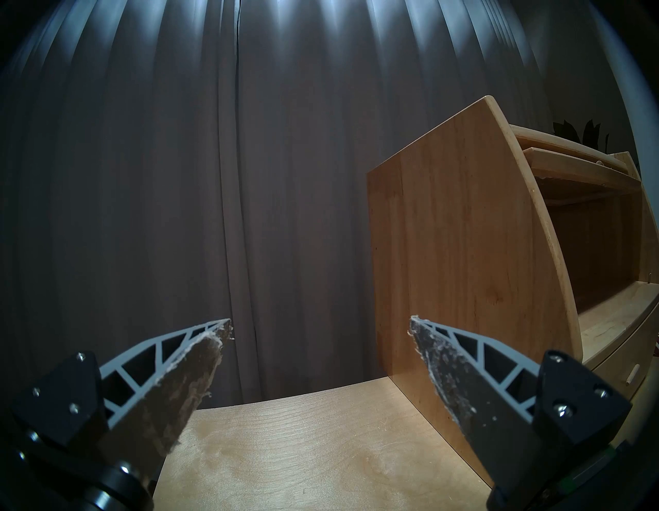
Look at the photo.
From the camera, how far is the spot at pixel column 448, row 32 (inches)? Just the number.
44.0
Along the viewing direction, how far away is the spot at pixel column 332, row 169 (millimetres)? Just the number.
1015
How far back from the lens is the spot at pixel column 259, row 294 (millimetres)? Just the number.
949
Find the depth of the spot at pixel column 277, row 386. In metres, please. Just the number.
0.976
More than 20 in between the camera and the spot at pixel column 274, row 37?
yes
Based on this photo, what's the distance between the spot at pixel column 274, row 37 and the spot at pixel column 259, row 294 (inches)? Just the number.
42.9
